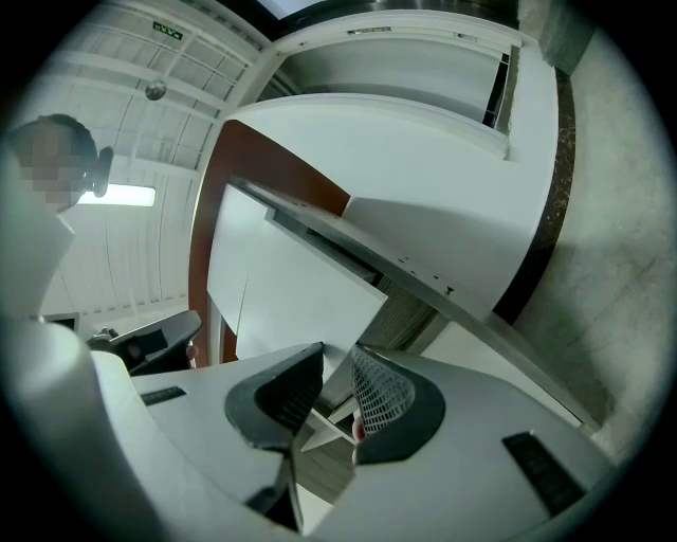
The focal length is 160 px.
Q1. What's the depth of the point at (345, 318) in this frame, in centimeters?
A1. 11 cm

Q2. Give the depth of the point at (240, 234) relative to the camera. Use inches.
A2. 7 in

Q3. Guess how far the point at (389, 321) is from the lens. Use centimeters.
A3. 14 cm

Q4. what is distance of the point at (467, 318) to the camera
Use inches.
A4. 4 in

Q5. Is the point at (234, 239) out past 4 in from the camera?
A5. Yes

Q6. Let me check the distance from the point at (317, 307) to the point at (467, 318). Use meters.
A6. 0.11 m

